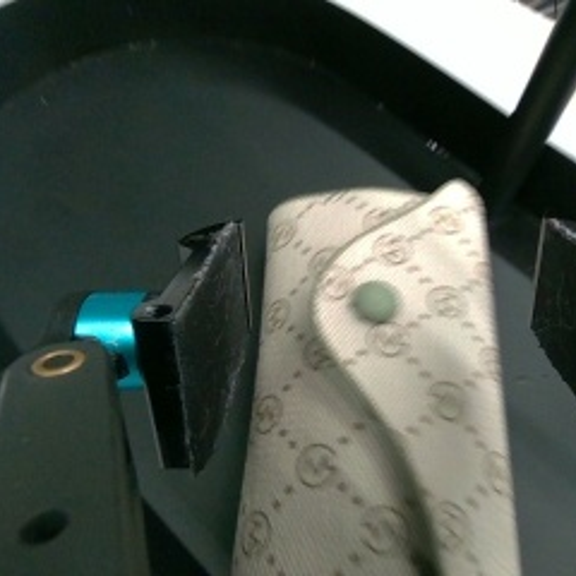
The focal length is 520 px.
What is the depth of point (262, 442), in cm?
10.8
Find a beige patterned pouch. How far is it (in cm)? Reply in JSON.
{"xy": [382, 397], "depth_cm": 10.3}
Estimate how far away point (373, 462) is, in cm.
10.0
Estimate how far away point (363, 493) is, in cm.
9.9
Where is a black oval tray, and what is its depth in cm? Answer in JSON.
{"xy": [82, 181], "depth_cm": 16.3}
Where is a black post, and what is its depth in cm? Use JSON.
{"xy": [548, 97], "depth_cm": 13.0}
